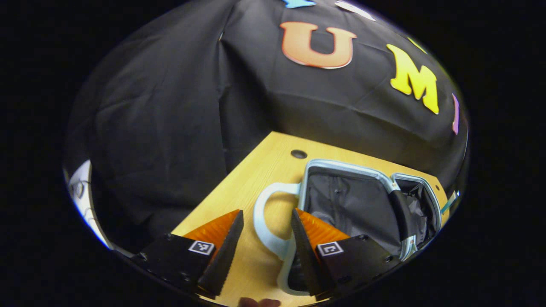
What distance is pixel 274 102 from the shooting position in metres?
0.469

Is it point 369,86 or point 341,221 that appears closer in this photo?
point 341,221

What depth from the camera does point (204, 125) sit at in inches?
18.59

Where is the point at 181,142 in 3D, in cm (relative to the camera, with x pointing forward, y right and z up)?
(43.8, -35.2, 5.4)

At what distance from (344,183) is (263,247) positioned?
19.2cm

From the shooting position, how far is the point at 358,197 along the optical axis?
0.198 meters

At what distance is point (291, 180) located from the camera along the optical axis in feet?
0.927

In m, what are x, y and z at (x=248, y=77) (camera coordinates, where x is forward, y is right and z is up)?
(0.436, -0.095, 0.340)

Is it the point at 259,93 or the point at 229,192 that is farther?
the point at 259,93

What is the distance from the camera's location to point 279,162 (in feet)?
1.117

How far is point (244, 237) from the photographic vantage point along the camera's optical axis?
5.92 inches

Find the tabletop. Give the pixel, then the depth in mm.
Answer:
(239, 188), 238 mm

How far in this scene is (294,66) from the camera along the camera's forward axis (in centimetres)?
38.0

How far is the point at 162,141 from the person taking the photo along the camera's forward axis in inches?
15.04

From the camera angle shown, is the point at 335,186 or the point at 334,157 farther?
the point at 334,157

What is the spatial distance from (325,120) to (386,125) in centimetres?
25.6

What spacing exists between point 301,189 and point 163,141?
508 mm

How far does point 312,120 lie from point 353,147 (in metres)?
0.205
